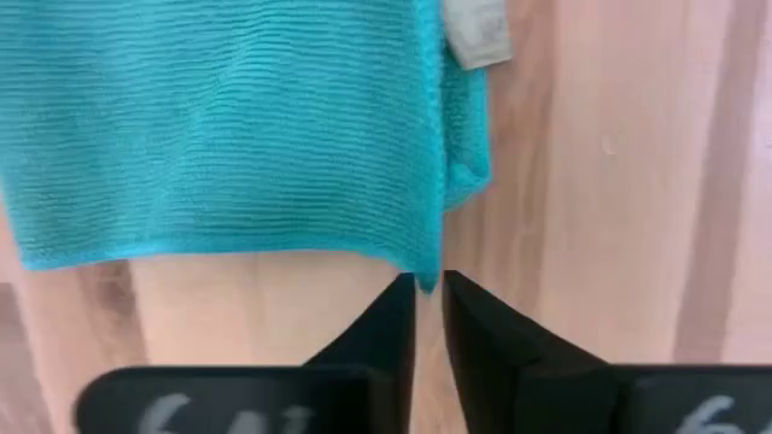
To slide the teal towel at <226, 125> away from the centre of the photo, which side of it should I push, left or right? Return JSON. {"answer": "right"}
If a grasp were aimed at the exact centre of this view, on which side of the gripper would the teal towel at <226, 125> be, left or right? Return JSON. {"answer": "left"}
